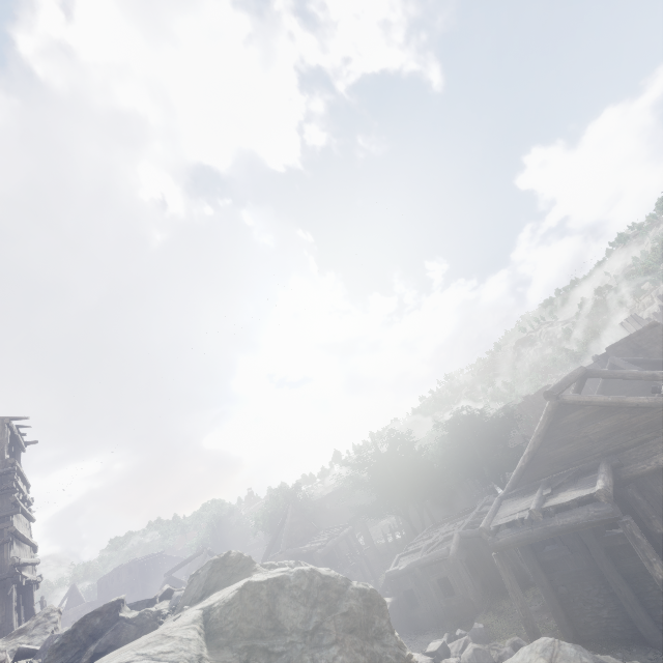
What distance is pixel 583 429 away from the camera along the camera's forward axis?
12250 millimetres

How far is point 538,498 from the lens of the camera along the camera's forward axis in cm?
1200

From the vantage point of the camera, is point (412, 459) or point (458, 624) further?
point (412, 459)

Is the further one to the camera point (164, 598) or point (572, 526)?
point (572, 526)

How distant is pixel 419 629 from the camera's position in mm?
17828

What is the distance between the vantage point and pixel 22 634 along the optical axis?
8.21 metres

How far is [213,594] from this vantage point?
5758mm

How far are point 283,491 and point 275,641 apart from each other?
4274 centimetres

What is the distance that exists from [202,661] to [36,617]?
8.23 metres

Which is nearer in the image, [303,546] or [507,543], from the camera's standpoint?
[507,543]

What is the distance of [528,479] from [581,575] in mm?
3344

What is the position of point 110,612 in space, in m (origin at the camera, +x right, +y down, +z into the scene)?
(-3.45, 4.38, 5.17)

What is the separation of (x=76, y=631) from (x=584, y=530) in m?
14.8

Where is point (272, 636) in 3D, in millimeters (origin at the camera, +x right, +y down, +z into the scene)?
(-846, 4411, 4793)

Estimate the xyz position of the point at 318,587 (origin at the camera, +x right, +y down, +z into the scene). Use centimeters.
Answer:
(-22, 429, 555)

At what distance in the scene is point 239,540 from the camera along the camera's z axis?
61219 mm

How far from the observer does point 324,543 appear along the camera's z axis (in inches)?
1031

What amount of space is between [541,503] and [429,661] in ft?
23.3

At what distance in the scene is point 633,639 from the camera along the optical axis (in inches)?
429

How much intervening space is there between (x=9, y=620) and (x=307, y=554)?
2138 cm

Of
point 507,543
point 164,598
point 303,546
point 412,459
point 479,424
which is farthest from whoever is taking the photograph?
point 412,459

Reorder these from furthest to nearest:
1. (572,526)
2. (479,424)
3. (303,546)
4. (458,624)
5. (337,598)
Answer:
(479,424) → (303,546) → (458,624) → (572,526) → (337,598)

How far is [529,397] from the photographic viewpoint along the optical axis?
6762 centimetres
